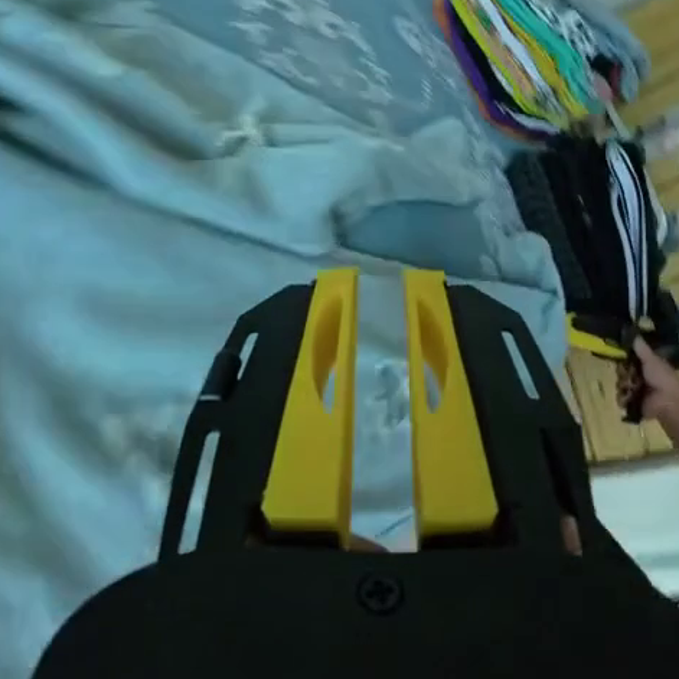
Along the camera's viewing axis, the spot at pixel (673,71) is 44 inches out.
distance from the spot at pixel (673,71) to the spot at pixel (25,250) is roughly 85 inches
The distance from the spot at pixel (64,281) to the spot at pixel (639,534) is 107 inches.
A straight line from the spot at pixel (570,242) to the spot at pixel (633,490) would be 72 inches long.
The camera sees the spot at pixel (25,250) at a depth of 9 inches.
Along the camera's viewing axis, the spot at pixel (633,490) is 70 inches out.
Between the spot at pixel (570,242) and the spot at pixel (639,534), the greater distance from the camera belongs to the spot at pixel (639,534).
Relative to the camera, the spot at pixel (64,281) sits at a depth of 10 inches.
